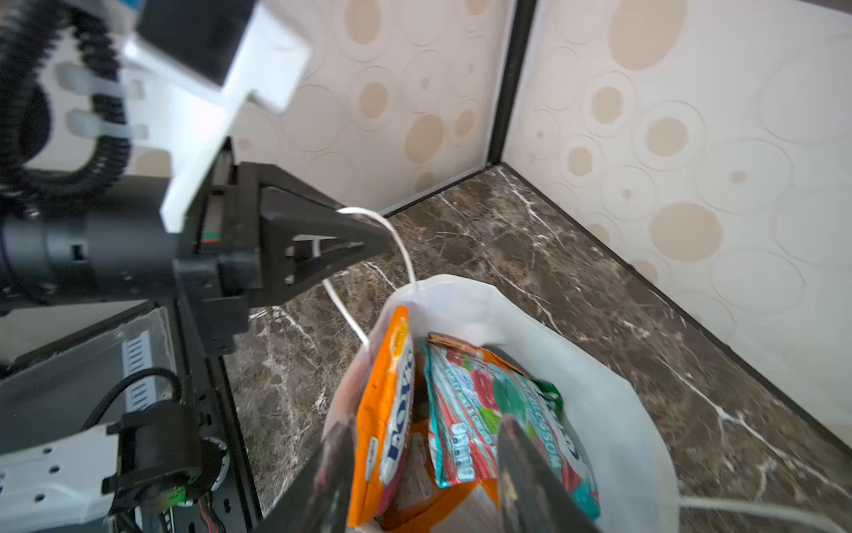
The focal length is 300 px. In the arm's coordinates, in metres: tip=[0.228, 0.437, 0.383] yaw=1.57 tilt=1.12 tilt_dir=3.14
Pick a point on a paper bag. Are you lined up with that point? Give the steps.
Paper bag: at (599, 392)
Spot straight below the gripper: (423, 480)
Error right in the image ≈ 0.140 m
Error up in the image ≈ 0.049 m
Image right, in the arm's axes = (cos(yaw), sin(yaw)) = (cos(1.57), sin(1.57)) = (0.001, 1.000)
Image up, in the arm's axes = (-sin(yaw), cos(yaw)) = (-1.000, 0.001)
Move = error right · image right + error up · image up = 0.140 · (0.001, 1.000) + 0.049 · (-1.000, 0.001) = (-0.049, 0.140) m
Goal = tip + move = (0.228, 0.437) + (-0.049, 0.140) = (0.179, 0.577) m
Distance to move = √((-0.049)² + 0.140²) = 0.148 m
Lined up (within 0.02 m)? 0.148 ≥ 0.02, so no
